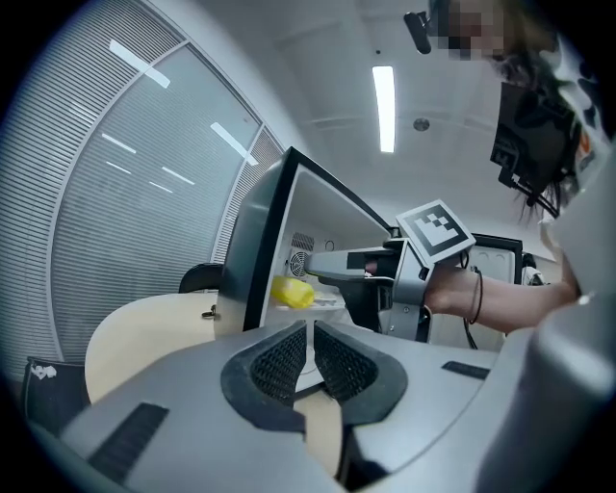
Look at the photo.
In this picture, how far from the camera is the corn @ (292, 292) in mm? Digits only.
245

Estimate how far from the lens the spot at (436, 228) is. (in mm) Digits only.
119

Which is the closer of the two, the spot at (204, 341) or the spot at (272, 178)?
spot at (272, 178)

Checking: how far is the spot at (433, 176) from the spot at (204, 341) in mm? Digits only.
3592

